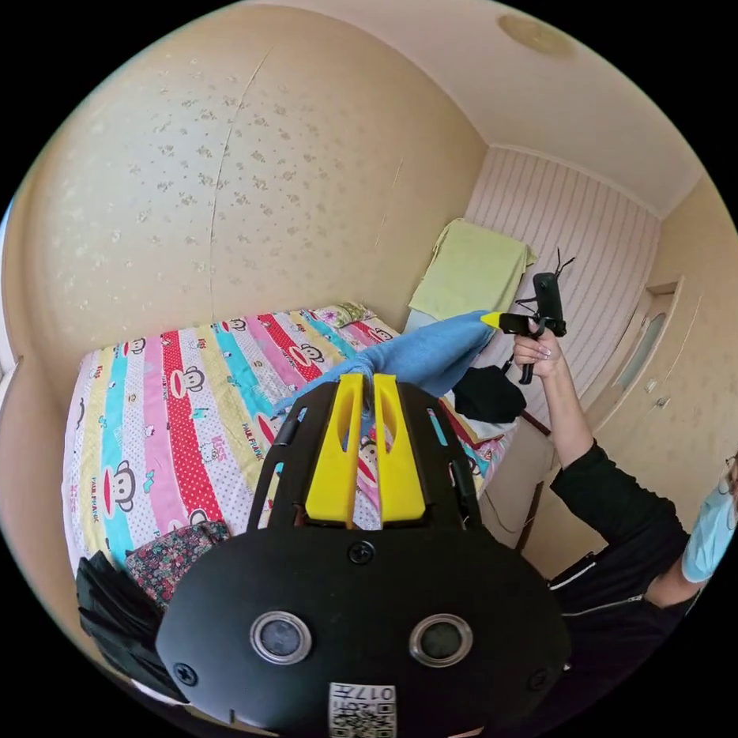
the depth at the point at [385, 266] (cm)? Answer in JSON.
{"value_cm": 183.4}
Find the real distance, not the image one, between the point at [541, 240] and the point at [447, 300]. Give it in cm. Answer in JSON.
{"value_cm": 121.3}
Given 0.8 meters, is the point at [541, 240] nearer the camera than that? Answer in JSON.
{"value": false}
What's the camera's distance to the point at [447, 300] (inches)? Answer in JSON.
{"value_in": 81.2}
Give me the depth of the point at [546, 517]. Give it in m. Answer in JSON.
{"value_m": 0.914}
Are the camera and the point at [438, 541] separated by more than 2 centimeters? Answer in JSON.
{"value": true}
